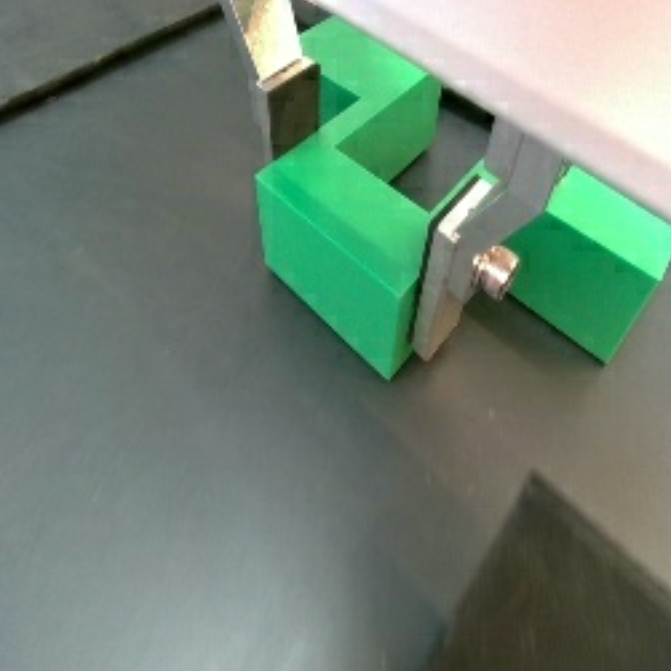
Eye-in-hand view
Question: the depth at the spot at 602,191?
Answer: The depth is 151mm.

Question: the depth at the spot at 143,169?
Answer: The depth is 197mm.

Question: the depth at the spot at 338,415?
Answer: The depth is 132mm.

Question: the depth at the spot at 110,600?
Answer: The depth is 103mm.

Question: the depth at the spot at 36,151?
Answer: The depth is 204mm.

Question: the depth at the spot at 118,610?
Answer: The depth is 102mm.

